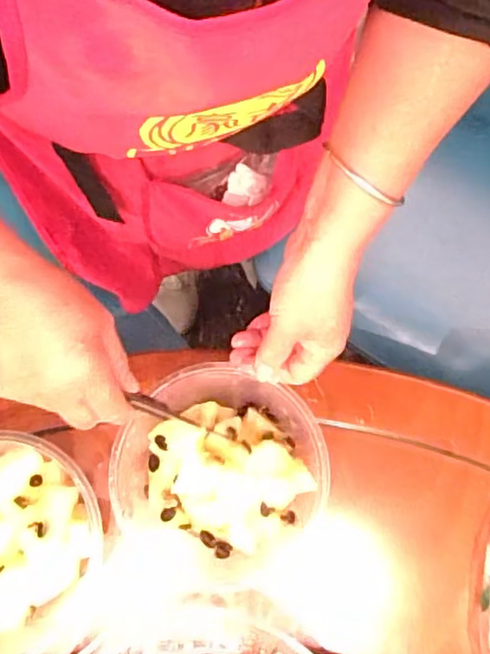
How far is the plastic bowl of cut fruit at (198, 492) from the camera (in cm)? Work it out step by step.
Endpoints: (218, 363), (218, 592)
True span ≈ 19.1 cm
Span in pixels = 592 - 363 = 229 px
Focal length ≈ 600 px
Distance = focal length · true span / span in pixels = 600 · 19.1 / 229 = 50.0 cm
